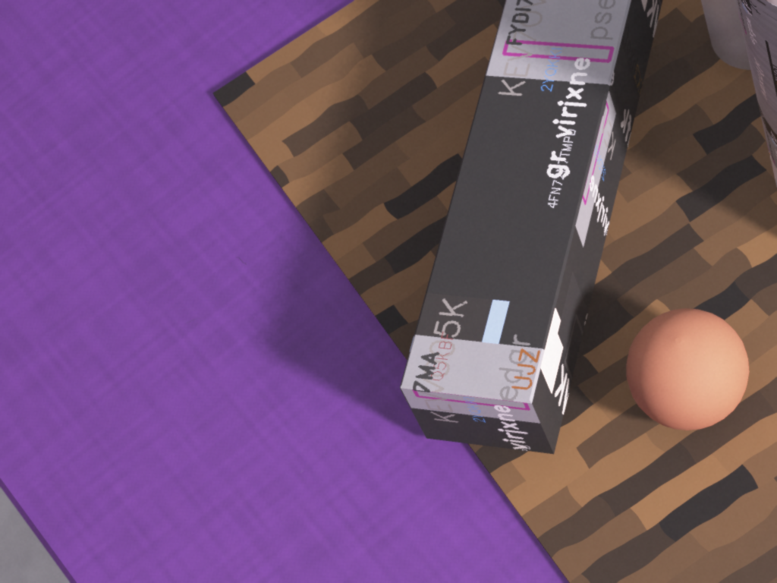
Prompt: Report the depth value at the surface at (566,326). Report lengths in m. Format: JSON
Response: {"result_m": 0.831}

Prompt: camera to the ball at (687,369) distance pls
Report lengths in m. Format: JSON
Response: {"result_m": 0.793}

Prompt: The surface at (208,450) — depth? Report lengths in m. Format: JSON
Response: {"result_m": 0.869}

Prompt: distance from the ball at (687,369) to the surface at (674,64)? Report lengths in m. Format: JSON
Response: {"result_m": 0.149}

